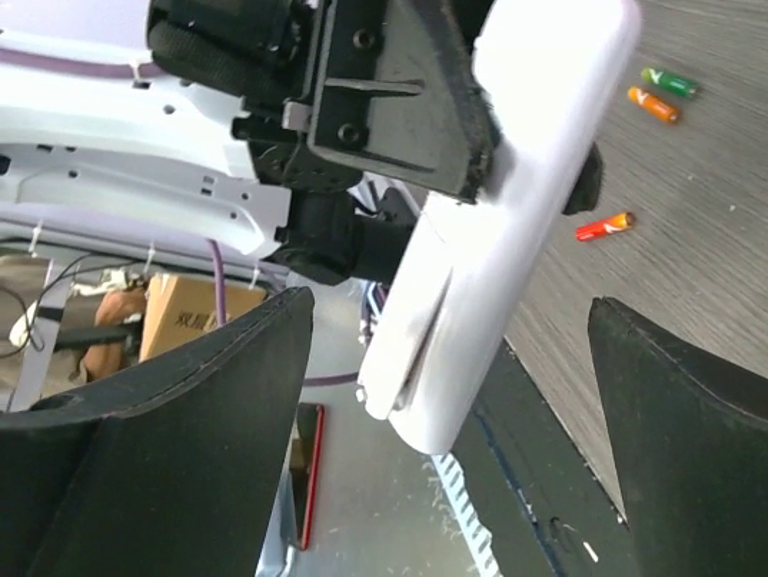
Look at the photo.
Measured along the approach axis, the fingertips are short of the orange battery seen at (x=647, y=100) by 20.9 cm.
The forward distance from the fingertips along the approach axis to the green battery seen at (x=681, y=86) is 20.1 cm.
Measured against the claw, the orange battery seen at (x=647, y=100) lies right.
